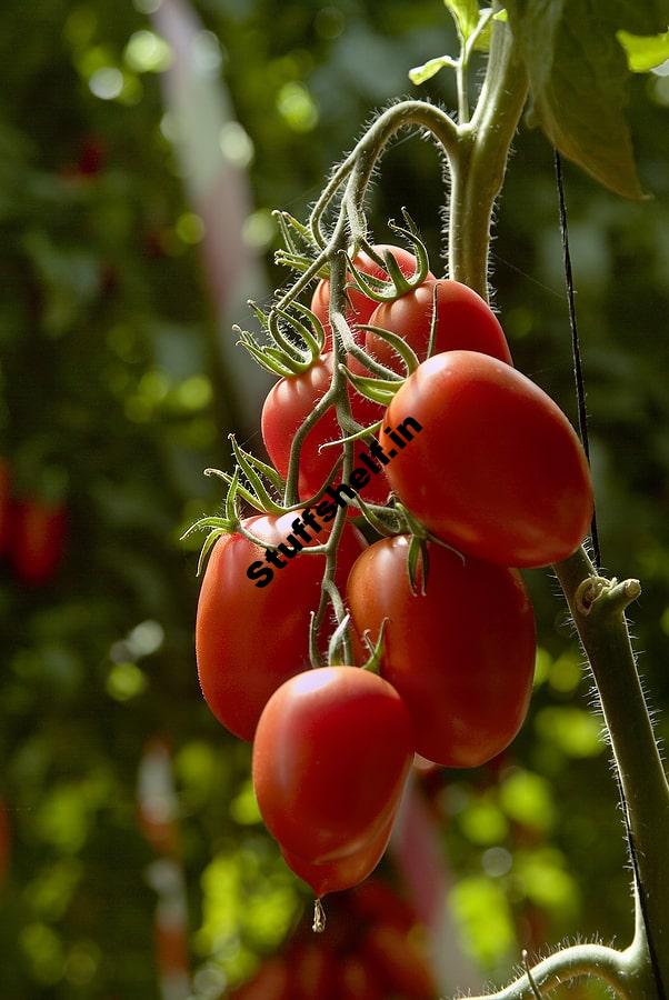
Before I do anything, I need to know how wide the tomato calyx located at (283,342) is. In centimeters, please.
About 2.8 cm across.
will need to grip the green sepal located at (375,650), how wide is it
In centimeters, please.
About 0.5 cm.
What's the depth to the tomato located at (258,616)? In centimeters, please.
55.0 cm or so.
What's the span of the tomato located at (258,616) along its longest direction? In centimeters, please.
Maybe 6.8 cm.
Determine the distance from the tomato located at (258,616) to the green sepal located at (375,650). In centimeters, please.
~4.4 cm
